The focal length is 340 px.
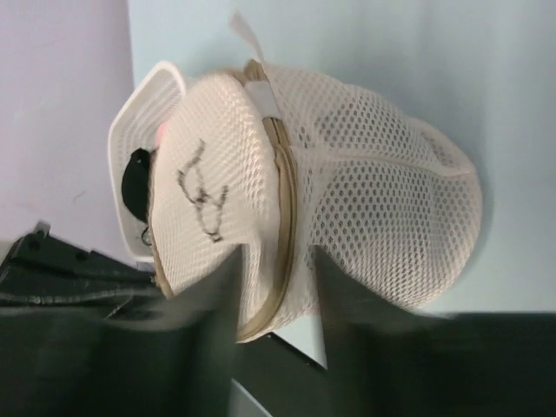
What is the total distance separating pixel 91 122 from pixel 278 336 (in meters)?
0.620

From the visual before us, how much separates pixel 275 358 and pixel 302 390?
0.055 m

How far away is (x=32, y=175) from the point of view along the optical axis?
2.253ft

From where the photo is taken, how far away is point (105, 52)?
0.728 m

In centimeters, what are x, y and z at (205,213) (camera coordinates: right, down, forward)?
(-4.0, 0.1, 17.8)

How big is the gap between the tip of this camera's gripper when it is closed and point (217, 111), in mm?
72

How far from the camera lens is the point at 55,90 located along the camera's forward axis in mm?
683

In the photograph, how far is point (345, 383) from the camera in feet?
0.258

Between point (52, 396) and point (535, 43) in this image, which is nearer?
point (52, 396)

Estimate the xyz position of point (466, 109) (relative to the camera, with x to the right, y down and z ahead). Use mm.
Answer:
(128, -71, 234)

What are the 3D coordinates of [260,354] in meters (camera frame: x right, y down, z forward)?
(-0.031, 0.203, 0.478)

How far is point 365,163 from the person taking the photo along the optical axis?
16.1 cm

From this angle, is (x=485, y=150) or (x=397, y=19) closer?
(x=485, y=150)

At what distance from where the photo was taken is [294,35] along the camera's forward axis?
13.66 inches

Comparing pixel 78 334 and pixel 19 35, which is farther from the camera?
pixel 19 35

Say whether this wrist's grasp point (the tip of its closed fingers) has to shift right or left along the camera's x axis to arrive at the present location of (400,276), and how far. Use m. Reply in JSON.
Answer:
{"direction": "right", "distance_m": 0.064}

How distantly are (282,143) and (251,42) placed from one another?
0.313 meters

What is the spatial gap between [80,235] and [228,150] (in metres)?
0.757

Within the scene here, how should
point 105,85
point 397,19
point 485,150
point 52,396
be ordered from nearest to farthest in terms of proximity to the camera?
point 52,396 → point 485,150 → point 397,19 → point 105,85

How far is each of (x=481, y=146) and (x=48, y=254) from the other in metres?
0.327

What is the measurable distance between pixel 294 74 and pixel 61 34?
28.70 inches

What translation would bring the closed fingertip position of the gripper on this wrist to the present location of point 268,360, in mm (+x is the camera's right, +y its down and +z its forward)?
(-18, 189, 315)

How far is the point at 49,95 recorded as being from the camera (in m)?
0.678

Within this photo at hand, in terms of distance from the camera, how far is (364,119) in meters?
0.174

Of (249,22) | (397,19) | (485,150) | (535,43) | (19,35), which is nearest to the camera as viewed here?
(535,43)

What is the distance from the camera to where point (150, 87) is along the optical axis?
1.483 feet

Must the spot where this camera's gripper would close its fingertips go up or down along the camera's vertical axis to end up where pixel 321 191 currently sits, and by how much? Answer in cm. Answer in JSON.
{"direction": "up", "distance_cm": 2.5}
